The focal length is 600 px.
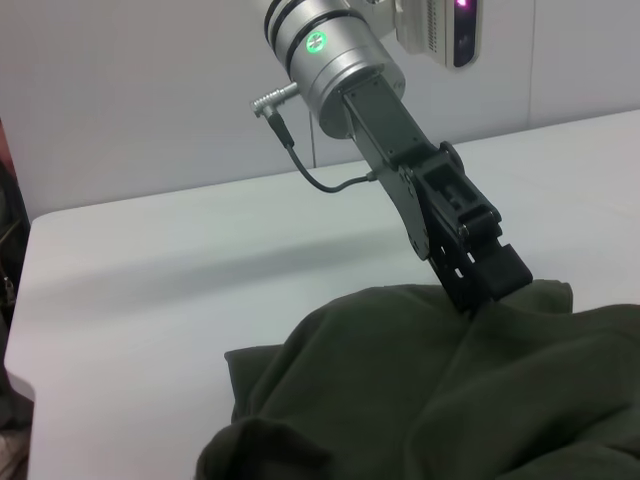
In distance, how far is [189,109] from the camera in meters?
0.84

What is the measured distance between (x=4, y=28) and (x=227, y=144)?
1.007ft

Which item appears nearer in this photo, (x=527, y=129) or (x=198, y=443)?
(x=198, y=443)

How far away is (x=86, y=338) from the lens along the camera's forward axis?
49.6 cm

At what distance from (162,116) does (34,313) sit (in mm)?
375

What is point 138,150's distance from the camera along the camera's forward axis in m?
0.84

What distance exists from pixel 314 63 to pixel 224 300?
22.2 centimetres

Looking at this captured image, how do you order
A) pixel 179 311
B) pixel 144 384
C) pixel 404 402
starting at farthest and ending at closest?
pixel 179 311
pixel 144 384
pixel 404 402

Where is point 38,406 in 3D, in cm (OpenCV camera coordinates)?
(-19.3, 11.1, 41.2)

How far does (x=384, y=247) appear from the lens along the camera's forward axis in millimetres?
623

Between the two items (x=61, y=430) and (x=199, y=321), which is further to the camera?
(x=199, y=321)

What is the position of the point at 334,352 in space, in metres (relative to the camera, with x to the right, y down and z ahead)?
(0.005, 0.068, 0.371)

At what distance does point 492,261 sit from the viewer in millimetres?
367

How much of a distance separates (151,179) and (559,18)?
27.82 inches

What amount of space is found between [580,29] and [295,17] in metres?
0.76

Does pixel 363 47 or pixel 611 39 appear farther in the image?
pixel 611 39

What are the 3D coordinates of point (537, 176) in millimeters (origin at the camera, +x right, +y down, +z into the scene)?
(280, -86, 807)

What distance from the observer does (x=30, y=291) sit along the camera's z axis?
0.59 meters

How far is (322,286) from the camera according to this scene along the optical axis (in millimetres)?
549

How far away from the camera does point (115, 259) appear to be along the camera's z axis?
651 millimetres

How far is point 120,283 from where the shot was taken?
59.2 centimetres

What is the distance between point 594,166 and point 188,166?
56.4 centimetres

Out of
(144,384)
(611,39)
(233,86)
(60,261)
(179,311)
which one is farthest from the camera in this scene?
(611,39)
